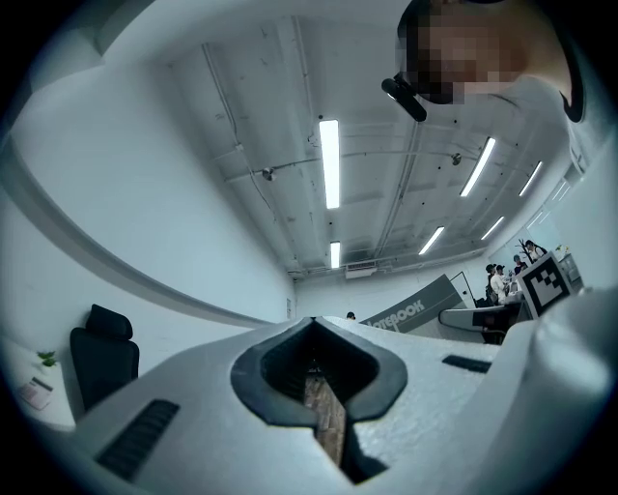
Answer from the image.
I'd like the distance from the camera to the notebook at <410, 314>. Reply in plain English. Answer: About 0.22 m from the camera.
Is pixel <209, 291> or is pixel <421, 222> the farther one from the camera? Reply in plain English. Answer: I think pixel <421, 222>.
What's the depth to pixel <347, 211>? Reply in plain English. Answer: The depth is 3.13 m.
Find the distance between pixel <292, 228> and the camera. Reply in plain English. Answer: 3.32 m, roughly.
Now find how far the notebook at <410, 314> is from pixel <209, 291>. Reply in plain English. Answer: About 1.75 m, straight-line.
